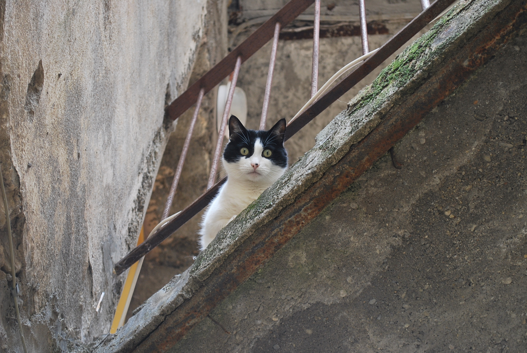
Based on this photo, what's the distance between the yellow plastic strip located at <127, 291> and the ribbed steel rebar located at <223, 125> in meters?
Close to 0.355 metres.

How far would I have to move to get from the black and white cat located at <244, 173> to the white electrical cable located at <332, 80> in a straight line in meters?
They're about 0.222 metres apart.

Going by depth from the camera, is the ribbed steel rebar located at <223, 125> the nearer one relative to point <385, 236>?
No

Estimate the distance from the camera to the yellow plastic strip. (Unit: meters)
Looks like 1.093 metres.

Looking at this photo, is point <526, 13> or the black and white cat farther from where the picture was taken?
Probably the black and white cat.

camera to the white electrical cable located at <332, 80> distance pls
(Unit: meters)
I'd estimate 0.946 metres.

